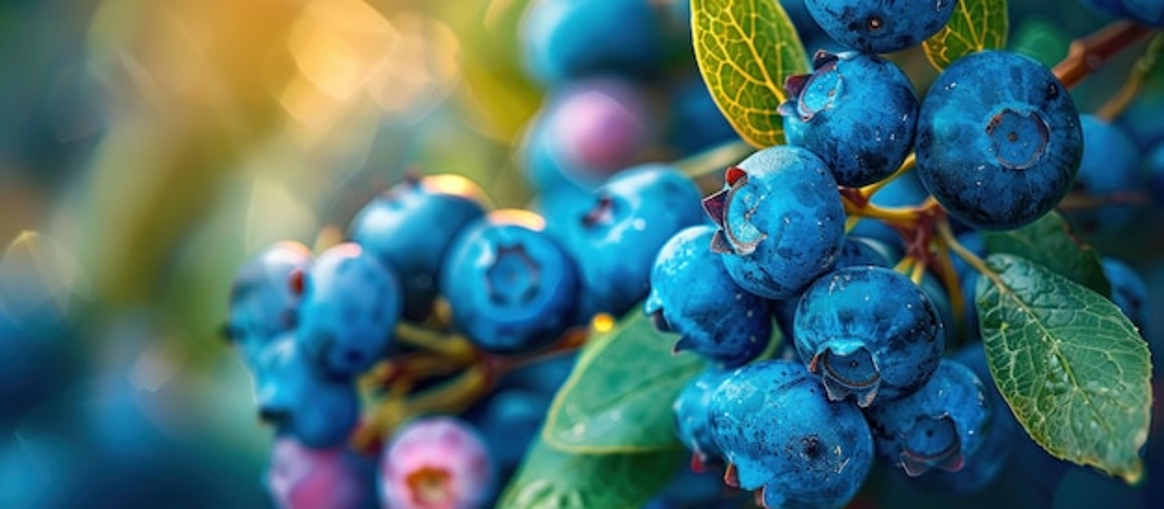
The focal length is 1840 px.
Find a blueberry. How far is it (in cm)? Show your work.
Location: (997, 140)
Edges: (993, 51), (1001, 229)
Size in pixels = √((1001 - 993)² + (229 - 51)²) = 178 px
True size ≈ 1.5 cm
Distance from the camera = focal length × true size / size in pixels = 1840 × 1.5 / 178 = 15.5 cm
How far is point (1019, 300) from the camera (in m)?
0.166
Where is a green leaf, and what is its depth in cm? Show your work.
Location: (1066, 365)
Edges: (992, 255), (1140, 476)
Size in pixels = √((1140 - 992)² + (476 - 255)²) = 266 px
True size ≈ 2.3 cm
Distance from the camera = focal length × true size / size in pixels = 1840 × 2.3 / 266 = 15.9 cm
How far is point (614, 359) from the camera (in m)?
0.187
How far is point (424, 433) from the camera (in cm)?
21.2
